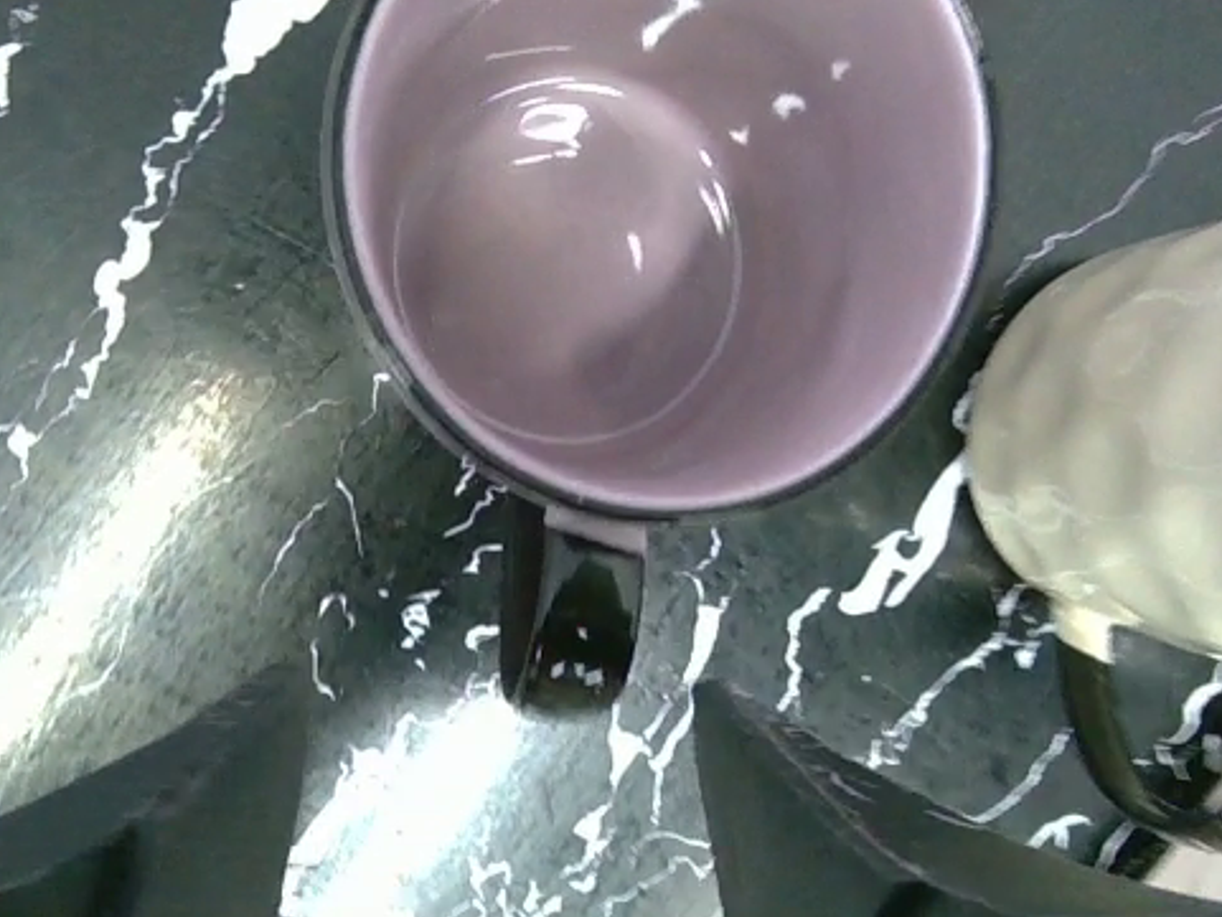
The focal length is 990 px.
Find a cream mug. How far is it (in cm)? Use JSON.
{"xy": [1152, 402], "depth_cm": 16.6}
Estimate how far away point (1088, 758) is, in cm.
19.9
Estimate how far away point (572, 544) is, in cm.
14.0
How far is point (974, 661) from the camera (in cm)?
23.6
